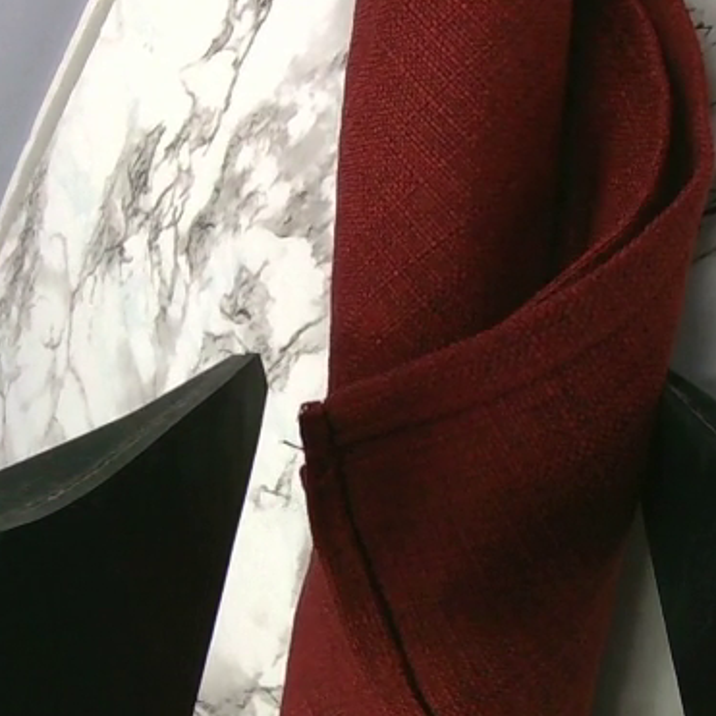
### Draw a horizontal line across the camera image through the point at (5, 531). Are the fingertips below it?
No.

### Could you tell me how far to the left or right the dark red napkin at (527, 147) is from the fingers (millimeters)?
15 mm right.

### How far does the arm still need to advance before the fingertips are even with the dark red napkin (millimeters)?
Roughly 17 mm.

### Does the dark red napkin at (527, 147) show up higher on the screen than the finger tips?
Yes.

